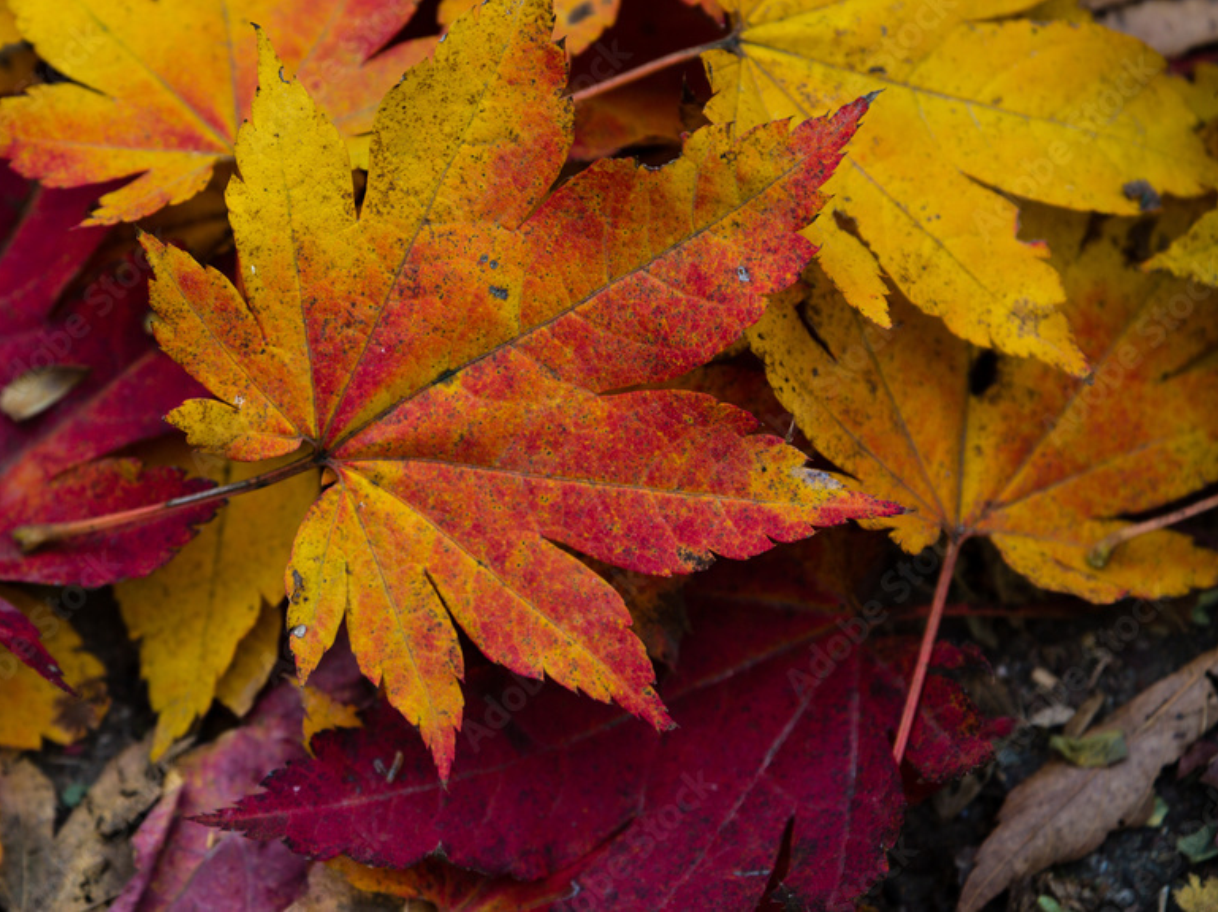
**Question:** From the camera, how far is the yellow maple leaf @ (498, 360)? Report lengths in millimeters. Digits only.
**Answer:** 153

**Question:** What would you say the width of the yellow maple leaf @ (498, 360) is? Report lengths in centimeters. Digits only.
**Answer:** 9.0

